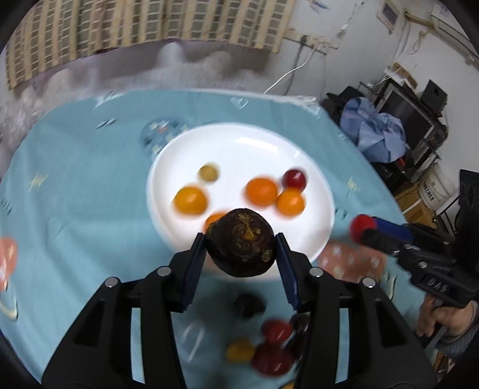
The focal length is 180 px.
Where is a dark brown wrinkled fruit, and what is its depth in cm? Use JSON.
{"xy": [240, 241], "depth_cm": 10.5}
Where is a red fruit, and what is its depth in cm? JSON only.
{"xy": [277, 331], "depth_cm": 14.1}
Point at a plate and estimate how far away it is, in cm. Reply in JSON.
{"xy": [245, 151], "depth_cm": 30.3}
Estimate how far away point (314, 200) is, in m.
0.264
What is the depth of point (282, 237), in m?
0.110
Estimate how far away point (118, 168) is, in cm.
23.0
